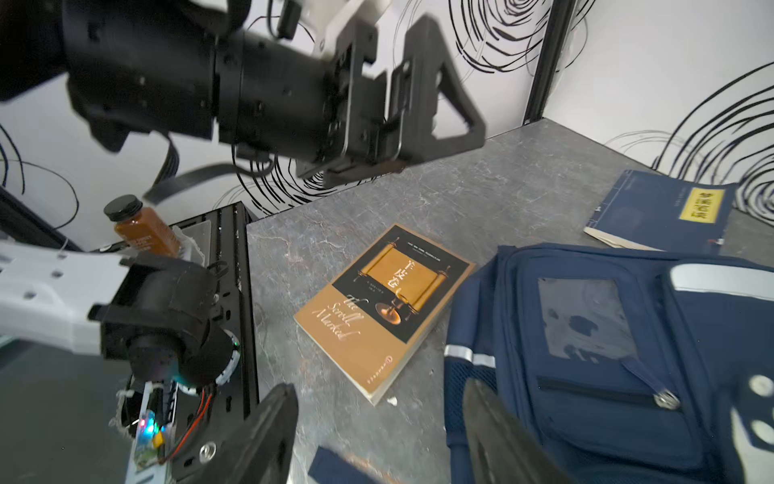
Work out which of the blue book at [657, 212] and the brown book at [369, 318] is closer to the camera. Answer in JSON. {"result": "brown book"}
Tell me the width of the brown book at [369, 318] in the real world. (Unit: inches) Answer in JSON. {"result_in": 5.7}
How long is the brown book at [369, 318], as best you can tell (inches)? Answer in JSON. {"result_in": 8.1}
